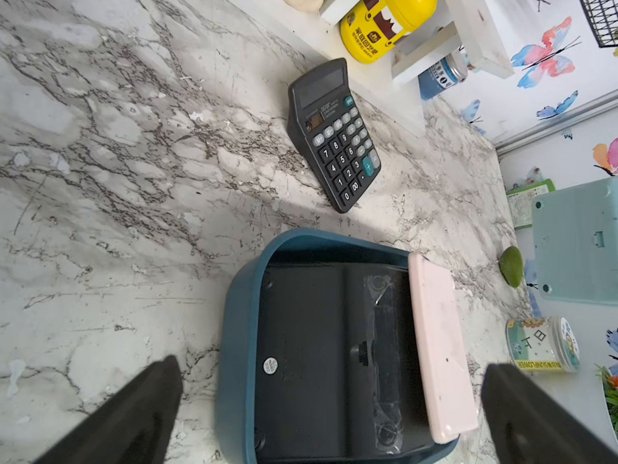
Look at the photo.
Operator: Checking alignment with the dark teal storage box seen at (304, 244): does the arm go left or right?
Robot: left
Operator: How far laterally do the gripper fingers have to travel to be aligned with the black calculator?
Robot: left: 0.3cm
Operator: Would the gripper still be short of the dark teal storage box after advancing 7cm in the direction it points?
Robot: yes
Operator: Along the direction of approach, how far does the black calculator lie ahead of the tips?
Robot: about 29.1cm
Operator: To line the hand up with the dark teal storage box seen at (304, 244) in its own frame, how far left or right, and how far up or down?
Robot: left: 2.0cm, then down: 6.2cm
